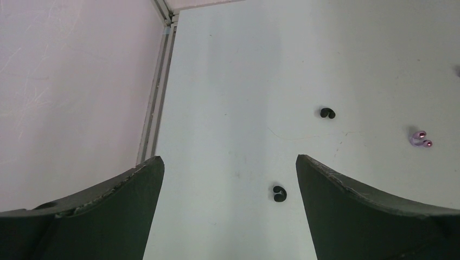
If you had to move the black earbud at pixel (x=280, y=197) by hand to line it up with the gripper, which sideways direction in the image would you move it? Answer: left
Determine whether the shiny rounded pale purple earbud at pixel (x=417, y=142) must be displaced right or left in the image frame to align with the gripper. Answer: left
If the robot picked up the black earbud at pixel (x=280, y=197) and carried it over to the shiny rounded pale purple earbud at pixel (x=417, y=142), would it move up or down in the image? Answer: up
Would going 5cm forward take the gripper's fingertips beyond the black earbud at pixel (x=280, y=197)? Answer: no
